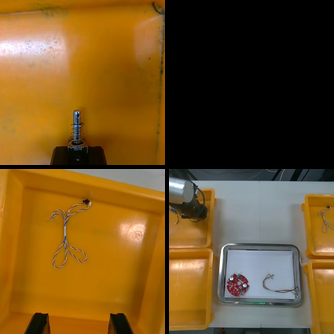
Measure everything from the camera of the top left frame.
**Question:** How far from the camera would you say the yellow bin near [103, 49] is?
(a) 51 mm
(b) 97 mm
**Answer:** b

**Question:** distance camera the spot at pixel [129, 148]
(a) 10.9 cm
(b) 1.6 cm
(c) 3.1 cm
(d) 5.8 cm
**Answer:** a

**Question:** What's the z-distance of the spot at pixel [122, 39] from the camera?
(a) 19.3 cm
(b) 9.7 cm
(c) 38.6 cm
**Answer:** b

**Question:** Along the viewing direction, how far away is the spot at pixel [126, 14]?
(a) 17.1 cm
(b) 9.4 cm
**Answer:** b

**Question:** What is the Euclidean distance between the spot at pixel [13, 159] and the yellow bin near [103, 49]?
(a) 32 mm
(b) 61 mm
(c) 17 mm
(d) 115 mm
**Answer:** d

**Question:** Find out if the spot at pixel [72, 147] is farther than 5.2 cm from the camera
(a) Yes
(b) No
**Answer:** a

